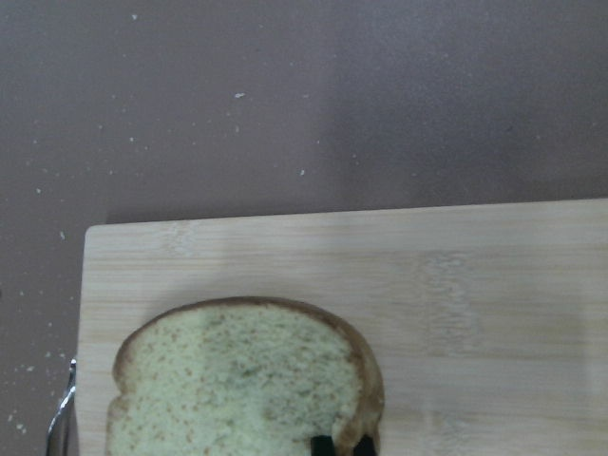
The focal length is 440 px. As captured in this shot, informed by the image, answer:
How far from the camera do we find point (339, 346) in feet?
0.50

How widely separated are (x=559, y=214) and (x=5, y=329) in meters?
0.27

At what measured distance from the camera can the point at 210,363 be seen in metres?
0.16

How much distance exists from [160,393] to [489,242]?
0.430 ft

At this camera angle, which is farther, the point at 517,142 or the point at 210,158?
the point at 210,158

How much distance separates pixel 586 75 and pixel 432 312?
0.11m

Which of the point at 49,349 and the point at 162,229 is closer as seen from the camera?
the point at 162,229

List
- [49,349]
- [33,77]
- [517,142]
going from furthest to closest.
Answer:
1. [33,77]
2. [49,349]
3. [517,142]

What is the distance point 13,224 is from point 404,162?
21.0 cm

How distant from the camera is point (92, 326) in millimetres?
198

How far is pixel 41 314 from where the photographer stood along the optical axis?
0.744ft

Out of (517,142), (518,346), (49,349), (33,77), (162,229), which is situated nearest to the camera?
(518,346)

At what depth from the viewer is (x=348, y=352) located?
0.15 m

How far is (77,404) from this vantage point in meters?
0.20

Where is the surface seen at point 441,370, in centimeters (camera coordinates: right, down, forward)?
(4.9, 5.2, 15.8)

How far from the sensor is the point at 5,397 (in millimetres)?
226

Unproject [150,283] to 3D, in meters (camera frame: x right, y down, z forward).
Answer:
(-0.068, 0.025, 0.193)

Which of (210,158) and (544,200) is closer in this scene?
(544,200)

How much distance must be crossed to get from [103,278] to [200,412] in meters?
0.08

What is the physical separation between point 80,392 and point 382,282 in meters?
0.14

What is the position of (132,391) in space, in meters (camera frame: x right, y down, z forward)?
(-0.063, 0.061, 0.161)

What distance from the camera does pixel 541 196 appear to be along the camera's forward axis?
17.0 cm

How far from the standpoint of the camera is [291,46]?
20.7 centimetres
